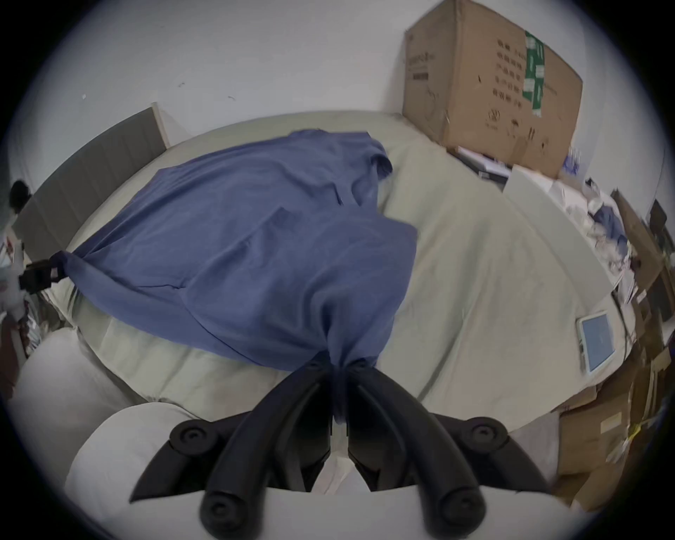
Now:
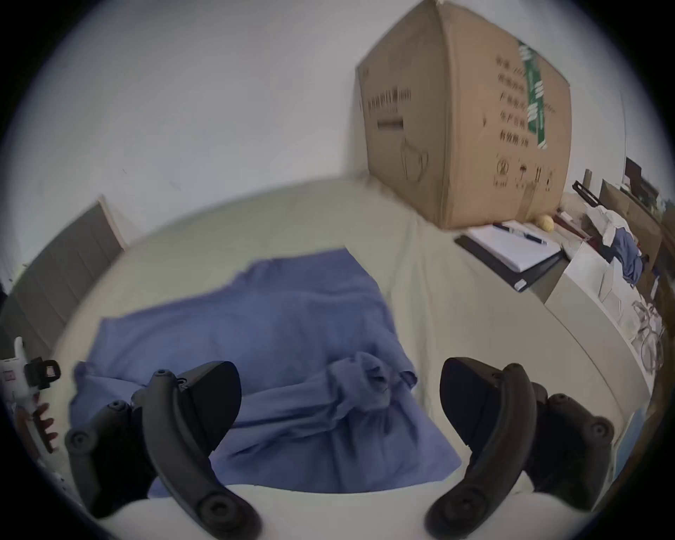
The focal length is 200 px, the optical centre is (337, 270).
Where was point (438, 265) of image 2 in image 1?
[426, 153]
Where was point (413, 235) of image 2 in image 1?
[416, 141]
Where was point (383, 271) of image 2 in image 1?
[388, 146]
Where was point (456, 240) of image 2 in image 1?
[447, 151]
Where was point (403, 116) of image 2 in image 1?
[429, 71]
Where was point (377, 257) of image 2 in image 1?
[386, 142]
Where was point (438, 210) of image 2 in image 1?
[440, 135]
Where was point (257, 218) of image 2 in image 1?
[306, 122]
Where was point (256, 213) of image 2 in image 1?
[305, 120]
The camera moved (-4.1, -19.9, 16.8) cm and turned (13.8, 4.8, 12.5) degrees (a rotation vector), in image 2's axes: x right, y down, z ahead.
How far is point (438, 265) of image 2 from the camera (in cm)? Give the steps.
Match in image 1: (426, 153)
Lens distortion: too large to triangulate
Depth by eye: about 29.1 cm
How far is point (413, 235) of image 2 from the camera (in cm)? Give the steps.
Match in image 1: (416, 141)
Lens distortion: too large to triangulate
Depth by eye: about 36.6 cm
